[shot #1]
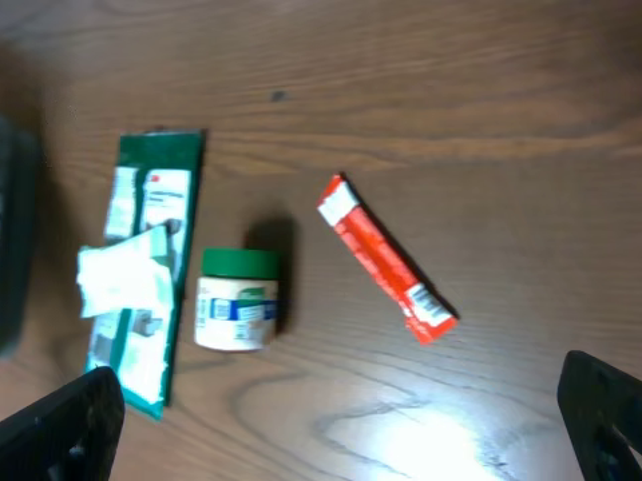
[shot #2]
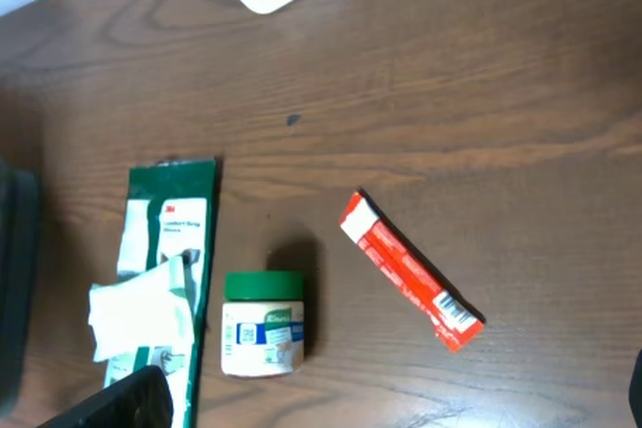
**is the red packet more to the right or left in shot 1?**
Right.

